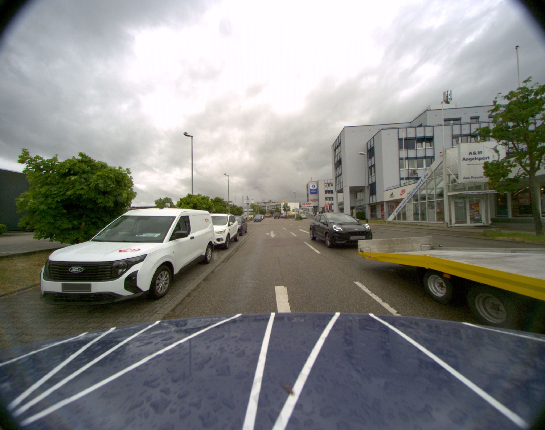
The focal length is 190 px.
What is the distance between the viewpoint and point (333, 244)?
302 inches

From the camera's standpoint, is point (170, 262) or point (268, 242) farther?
point (268, 242)

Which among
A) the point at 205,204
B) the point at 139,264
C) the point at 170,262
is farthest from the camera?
the point at 205,204

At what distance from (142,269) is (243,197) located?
41455 millimetres

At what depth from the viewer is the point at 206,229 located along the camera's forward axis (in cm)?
633

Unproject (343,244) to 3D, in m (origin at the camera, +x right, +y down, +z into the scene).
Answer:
(2.77, 1.09, 7.56)

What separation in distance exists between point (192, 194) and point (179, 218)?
1065cm

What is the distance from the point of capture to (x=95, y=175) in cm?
553

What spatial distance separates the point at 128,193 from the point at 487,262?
9611mm

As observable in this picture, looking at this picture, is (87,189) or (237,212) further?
(237,212)

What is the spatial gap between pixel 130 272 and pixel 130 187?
16.8ft

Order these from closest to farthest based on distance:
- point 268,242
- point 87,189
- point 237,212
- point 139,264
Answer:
point 139,264, point 87,189, point 268,242, point 237,212

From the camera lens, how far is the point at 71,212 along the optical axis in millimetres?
5703

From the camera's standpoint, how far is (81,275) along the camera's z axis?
2842 millimetres

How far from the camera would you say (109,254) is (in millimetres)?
3456

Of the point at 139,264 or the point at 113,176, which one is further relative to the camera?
the point at 113,176

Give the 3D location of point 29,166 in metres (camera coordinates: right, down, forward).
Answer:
(-6.81, -1.40, 5.34)

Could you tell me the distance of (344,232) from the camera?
7.63 m

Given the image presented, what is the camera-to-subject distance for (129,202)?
242 inches

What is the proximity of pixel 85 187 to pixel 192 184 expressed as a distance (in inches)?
380

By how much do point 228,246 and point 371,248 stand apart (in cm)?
624

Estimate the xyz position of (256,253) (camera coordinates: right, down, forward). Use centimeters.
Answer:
(-76, 161, 844)

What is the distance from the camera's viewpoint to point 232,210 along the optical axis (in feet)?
97.8
